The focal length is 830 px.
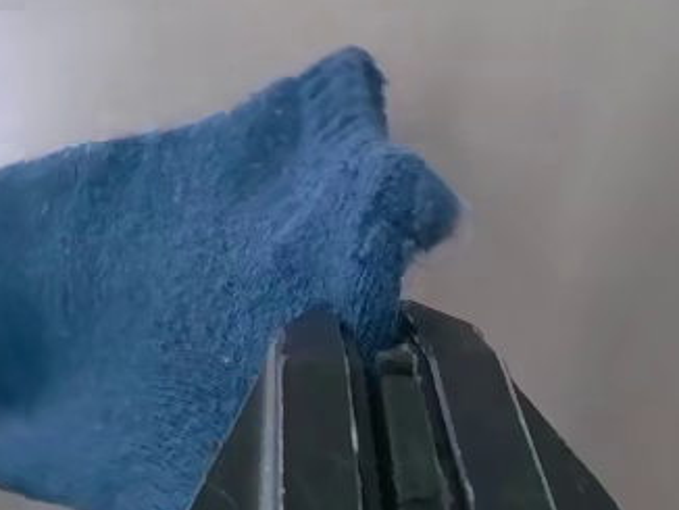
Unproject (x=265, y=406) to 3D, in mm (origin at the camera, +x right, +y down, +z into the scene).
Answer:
(-7, 13, 73)

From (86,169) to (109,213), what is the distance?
0.015 metres

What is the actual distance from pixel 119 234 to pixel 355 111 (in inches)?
2.29

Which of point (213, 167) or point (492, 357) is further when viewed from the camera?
point (213, 167)

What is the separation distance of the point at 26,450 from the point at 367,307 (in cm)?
10.2

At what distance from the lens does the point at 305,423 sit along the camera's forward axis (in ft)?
0.227

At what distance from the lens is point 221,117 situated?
14.8 cm

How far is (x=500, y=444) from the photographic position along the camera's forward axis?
0.070 m

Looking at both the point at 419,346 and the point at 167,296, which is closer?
the point at 419,346

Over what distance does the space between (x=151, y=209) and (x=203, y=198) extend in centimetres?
1.5

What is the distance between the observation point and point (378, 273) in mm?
91

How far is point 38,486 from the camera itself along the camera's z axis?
0.154 metres

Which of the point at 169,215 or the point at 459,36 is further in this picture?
the point at 459,36

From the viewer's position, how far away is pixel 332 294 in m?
0.098

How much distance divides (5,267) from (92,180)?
0.029 m

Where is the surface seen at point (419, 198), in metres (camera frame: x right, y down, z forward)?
(0.009, -0.007, 0.097)

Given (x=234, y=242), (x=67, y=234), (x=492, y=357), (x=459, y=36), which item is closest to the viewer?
(x=492, y=357)

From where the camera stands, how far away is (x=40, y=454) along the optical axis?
6.14 inches

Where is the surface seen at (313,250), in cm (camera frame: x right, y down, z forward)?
(-0.4, -0.1, 11.0)

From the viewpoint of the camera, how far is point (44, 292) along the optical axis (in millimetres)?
169

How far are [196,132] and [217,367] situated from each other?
47 mm

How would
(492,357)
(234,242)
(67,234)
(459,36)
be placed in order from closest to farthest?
(492,357)
(234,242)
(67,234)
(459,36)

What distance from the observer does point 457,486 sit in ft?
0.219
